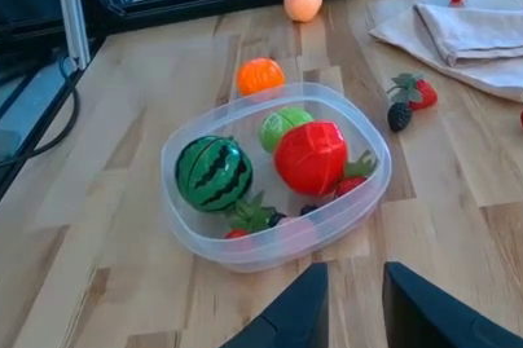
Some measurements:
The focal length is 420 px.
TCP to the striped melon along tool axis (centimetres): 19.9
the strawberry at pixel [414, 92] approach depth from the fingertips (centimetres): 31.1
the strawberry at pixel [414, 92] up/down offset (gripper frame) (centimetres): up: 2.0
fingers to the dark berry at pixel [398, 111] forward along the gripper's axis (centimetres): 29.6
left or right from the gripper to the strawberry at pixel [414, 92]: right
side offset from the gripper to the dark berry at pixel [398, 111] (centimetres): right: 5.8
